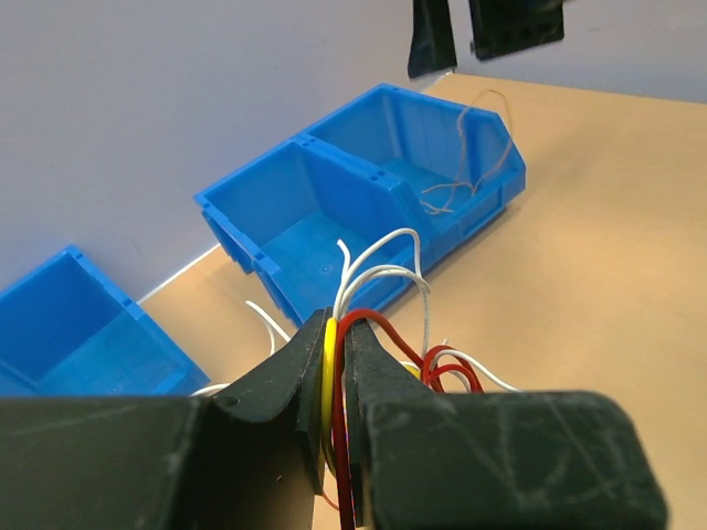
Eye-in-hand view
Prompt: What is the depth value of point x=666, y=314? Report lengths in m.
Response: roughly 0.378 m

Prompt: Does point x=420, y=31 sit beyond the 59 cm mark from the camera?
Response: no

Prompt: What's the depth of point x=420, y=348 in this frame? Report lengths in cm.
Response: roughly 41.6 cm

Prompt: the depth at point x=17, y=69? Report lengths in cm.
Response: roughly 41.0 cm

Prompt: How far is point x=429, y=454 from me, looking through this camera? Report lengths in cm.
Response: roughly 3.6 cm

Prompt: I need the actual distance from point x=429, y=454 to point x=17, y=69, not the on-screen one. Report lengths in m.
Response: roughly 0.542 m

